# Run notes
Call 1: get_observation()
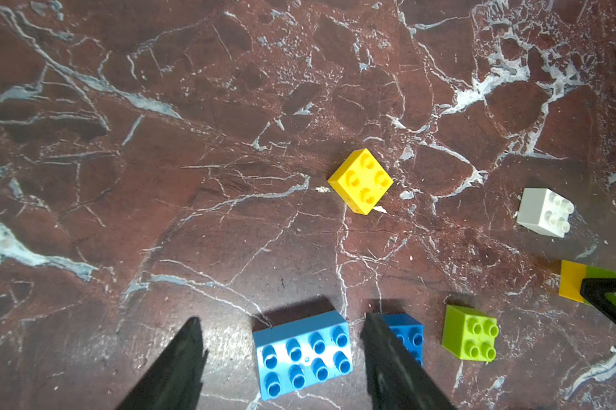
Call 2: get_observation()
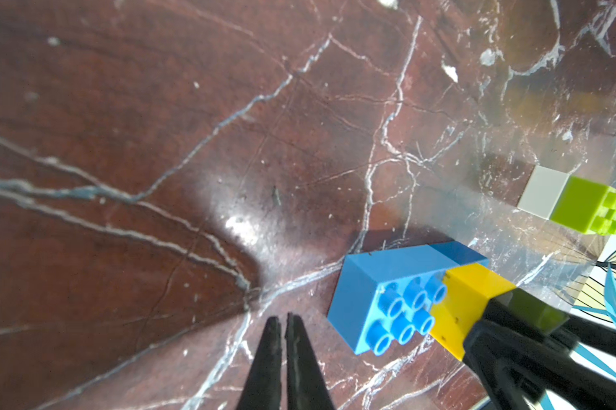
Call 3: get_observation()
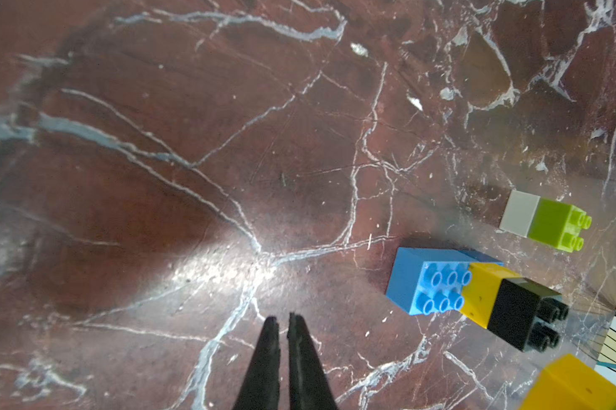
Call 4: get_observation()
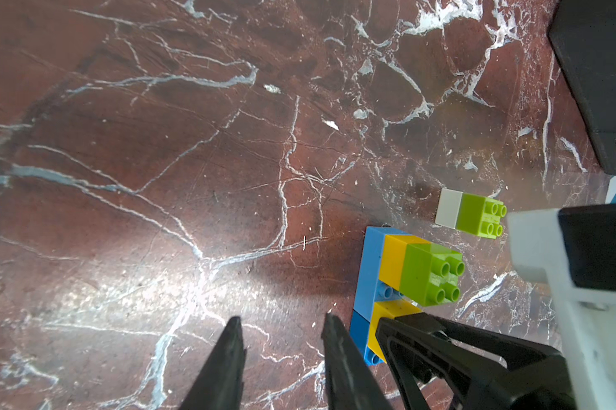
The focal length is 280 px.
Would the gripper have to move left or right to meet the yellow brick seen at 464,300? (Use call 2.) right
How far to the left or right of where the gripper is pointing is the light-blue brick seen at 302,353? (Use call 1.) right 1.2 cm
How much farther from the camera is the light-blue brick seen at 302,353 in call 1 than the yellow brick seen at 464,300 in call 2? 3.9 cm
